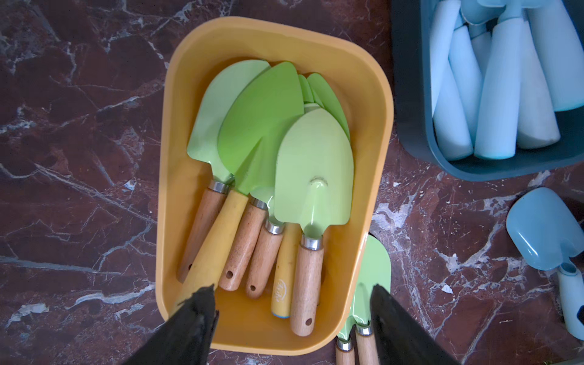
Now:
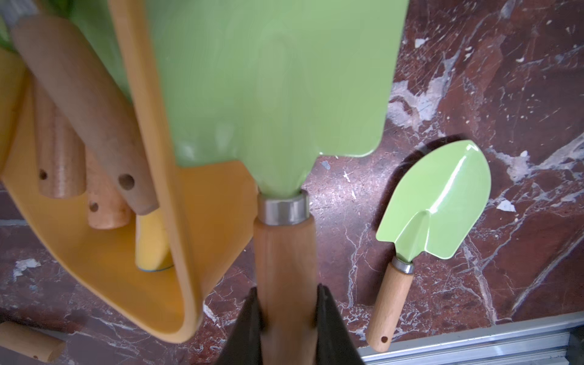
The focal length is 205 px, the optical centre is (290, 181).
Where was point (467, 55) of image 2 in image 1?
[421, 195]
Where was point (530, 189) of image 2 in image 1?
[460, 278]
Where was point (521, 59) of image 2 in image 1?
[448, 202]
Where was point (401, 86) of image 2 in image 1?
[385, 205]
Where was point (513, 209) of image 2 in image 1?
[451, 291]
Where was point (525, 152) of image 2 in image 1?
[455, 254]
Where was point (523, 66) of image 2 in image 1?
[449, 206]
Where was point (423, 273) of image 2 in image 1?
hidden
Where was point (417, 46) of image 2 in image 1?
[394, 185]
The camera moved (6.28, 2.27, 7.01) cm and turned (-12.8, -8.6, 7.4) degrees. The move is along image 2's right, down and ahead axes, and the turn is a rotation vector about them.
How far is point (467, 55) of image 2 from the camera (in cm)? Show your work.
Same point in image 1: (421, 195)
Lens distortion: small, but non-square pixels can throw off triangulation
Depth by eye ≈ 13.6 cm
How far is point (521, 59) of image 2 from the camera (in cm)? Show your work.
Same point in image 1: (448, 202)
Lens distortion: small, but non-square pixels can throw off triangulation
Depth by eye ≈ 13.6 cm
